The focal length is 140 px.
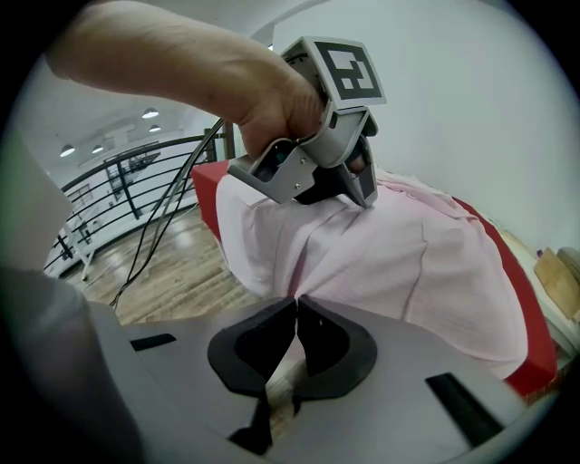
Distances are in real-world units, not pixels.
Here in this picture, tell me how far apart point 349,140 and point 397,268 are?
0.384ft

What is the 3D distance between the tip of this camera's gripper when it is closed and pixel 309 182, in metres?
0.10

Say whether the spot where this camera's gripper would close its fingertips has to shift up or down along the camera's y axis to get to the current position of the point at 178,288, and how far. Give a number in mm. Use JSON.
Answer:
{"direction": "down", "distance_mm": 378}

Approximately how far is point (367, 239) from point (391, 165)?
0.77 m

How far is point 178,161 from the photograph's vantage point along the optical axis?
5.189 ft

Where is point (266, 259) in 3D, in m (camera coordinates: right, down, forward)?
(-0.050, 0.050, 0.229)

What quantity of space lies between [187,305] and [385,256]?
1111 millimetres

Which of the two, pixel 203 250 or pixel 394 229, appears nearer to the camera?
pixel 394 229

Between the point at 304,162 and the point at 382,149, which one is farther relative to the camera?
the point at 382,149

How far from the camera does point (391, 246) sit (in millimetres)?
123

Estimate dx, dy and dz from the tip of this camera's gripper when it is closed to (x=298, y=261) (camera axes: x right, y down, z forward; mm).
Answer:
(10, -14, 65)

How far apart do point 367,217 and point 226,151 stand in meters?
2.41

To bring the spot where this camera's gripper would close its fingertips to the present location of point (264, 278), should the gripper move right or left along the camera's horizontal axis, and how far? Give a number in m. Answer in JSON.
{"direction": "left", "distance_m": 0.059}

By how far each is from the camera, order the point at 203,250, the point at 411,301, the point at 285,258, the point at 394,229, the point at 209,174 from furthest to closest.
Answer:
the point at 203,250 > the point at 209,174 > the point at 285,258 > the point at 394,229 > the point at 411,301

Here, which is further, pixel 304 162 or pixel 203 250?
pixel 203 250

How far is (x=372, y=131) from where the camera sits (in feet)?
0.35

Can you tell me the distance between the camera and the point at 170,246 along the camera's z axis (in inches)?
43.43

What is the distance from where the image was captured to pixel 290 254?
0.17 meters

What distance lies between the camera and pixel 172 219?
148.9cm

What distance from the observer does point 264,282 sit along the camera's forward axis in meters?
0.28

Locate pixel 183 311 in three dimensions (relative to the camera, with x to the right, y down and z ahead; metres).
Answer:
(-0.736, 0.529, 0.666)

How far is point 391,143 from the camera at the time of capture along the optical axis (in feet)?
1.90

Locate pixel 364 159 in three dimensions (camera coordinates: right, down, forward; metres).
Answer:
(0.073, -0.075, 0.127)

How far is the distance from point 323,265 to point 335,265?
0.01 metres

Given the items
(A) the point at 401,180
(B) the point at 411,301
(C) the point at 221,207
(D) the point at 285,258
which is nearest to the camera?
(B) the point at 411,301

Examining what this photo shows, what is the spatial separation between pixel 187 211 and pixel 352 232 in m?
2.26

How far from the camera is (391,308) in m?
0.10
